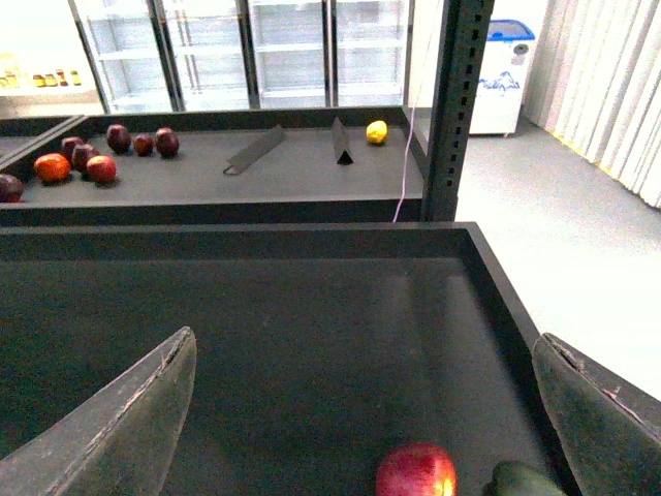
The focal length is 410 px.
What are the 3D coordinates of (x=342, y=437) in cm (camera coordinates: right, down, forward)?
(1.5, 23.1, 51.2)

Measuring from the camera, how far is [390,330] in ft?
2.187

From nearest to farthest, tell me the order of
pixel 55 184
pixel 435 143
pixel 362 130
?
pixel 435 143, pixel 55 184, pixel 362 130

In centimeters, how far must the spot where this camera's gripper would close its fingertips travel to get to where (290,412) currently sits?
48.5

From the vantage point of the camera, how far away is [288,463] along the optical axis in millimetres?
485

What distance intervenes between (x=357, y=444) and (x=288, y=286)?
33.0 centimetres

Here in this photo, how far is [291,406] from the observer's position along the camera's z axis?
0.550 m

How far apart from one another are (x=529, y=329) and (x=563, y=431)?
0.553 meters

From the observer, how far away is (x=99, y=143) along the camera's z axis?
144.2 cm

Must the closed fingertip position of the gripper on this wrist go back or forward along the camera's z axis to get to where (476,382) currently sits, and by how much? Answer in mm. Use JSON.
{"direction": "forward", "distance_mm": 476}

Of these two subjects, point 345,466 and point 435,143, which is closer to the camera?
point 345,466

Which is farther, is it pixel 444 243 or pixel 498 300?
pixel 444 243

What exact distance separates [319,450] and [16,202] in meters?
1.048

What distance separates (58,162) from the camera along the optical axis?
1.179 meters

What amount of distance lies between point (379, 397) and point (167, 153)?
3.567 feet

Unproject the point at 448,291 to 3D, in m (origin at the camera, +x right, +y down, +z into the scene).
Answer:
(0.213, 0.070, 0.743)

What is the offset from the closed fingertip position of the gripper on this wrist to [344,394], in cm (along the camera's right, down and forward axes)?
(1.1, 17.2, 46.6)

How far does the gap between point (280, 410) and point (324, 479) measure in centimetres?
11.1

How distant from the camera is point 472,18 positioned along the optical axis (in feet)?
2.025

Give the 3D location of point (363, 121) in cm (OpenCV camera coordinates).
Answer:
(11.9, -48.4, 151.1)

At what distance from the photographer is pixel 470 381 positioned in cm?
57.9

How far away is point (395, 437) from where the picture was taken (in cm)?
51.0

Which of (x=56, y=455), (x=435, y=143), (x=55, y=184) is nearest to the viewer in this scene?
(x=56, y=455)

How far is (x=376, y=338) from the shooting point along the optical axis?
2.140 ft

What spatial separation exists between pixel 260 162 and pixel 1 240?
0.677 m

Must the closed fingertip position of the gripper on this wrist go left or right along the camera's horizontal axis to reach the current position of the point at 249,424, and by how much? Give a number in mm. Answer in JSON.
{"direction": "left", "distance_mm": 113}
